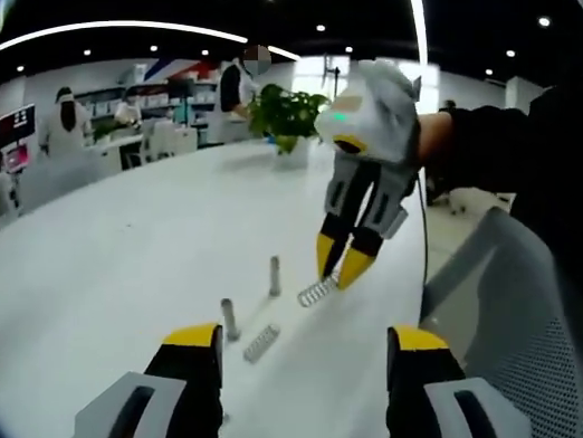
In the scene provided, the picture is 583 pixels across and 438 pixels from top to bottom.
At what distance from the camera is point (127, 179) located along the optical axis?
815mm

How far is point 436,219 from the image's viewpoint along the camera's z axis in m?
2.33

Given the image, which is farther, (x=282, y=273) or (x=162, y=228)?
(x=162, y=228)

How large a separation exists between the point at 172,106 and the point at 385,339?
4.94 metres

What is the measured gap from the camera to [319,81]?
14.441 ft

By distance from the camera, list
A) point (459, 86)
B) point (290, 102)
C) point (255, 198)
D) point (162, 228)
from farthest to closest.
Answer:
1. point (459, 86)
2. point (290, 102)
3. point (255, 198)
4. point (162, 228)

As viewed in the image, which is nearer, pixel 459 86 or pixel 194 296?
pixel 194 296

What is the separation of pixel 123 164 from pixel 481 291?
3.24 m

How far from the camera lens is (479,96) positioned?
2947 millimetres

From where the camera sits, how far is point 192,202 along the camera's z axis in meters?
0.60

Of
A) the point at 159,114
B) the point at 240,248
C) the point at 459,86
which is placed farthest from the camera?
the point at 159,114

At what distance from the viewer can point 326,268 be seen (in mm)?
231

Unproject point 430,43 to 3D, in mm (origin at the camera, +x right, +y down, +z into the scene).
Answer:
(2357, -3126, 2750)

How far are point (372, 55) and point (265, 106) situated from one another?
422.8 centimetres

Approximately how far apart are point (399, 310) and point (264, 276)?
0.20m

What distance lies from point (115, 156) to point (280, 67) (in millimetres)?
4112

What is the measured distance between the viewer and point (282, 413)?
0.528 ft

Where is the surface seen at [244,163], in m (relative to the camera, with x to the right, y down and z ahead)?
(-0.213, -0.244, 1.017)

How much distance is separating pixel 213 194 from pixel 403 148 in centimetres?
58.1

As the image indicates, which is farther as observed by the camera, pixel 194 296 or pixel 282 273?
pixel 282 273

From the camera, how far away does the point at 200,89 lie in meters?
4.36

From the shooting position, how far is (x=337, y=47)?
3809 millimetres

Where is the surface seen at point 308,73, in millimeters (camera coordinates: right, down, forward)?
(315, -3164, 4436)
